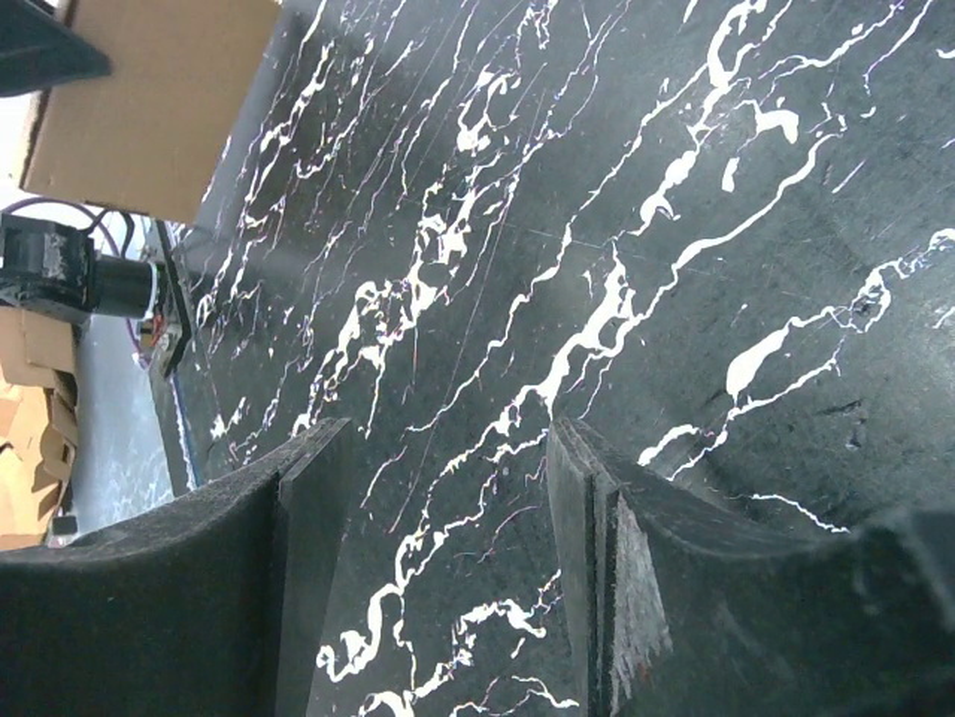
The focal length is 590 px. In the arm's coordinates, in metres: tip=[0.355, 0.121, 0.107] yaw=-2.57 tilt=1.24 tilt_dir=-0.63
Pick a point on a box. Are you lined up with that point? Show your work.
Box: pixel (130, 141)
Going straight down, the gripper lands at: (634, 444)
Error right in the image ≈ -0.366 m
Error up in the image ≈ 0.245 m
Image right, in the arm's axes = (cos(yaw), sin(yaw)) = (cos(-2.57), sin(-2.57)) = (-0.841, -0.541)
Image up, in the arm's axes = (-sin(yaw), cos(yaw)) = (0.541, -0.841)
Move = error right · image right + error up · image up = -0.366 · (-0.841, -0.541) + 0.245 · (0.541, -0.841) = (0.440, -0.008) m
Target = tip + move = (0.355, 0.121) + (0.440, -0.008) = (0.795, 0.113) m
Length of the move = √(0.440² + (-0.008)²) = 0.440 m
Lined up (within 0.02 m)? 0.440 ≥ 0.02, so no
